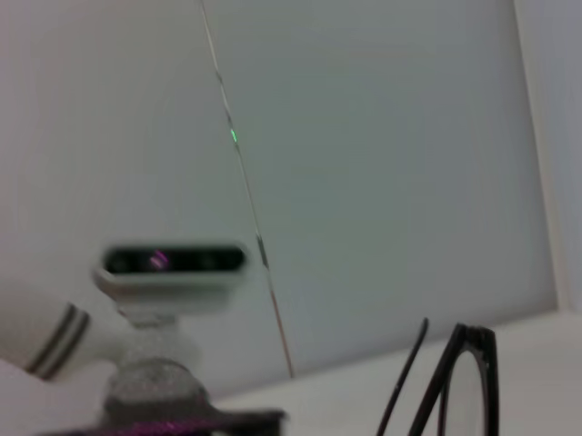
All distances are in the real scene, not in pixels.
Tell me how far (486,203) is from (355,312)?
23.2 cm

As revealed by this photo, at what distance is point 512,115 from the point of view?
2.411ft

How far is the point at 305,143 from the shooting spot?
0.694 metres

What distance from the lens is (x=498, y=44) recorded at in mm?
715

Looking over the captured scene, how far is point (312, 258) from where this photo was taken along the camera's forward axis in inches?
28.47

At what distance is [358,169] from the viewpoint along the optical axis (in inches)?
28.05

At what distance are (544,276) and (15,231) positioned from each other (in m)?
0.697

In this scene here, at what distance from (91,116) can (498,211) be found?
0.538 meters

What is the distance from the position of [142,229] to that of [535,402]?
19.35 inches

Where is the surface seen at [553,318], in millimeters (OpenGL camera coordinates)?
(369, -143, -802)

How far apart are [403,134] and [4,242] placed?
504 millimetres

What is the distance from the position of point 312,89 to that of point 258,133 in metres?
0.087

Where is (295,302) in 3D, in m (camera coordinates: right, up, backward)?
(-0.003, -0.110, -0.730)

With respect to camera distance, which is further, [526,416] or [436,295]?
[436,295]

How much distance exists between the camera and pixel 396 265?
746mm

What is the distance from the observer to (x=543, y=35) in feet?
2.204

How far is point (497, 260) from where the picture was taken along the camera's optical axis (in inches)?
30.30

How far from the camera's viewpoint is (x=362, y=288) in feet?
2.439

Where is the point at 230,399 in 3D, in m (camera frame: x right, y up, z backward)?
(-0.089, -0.240, -0.736)
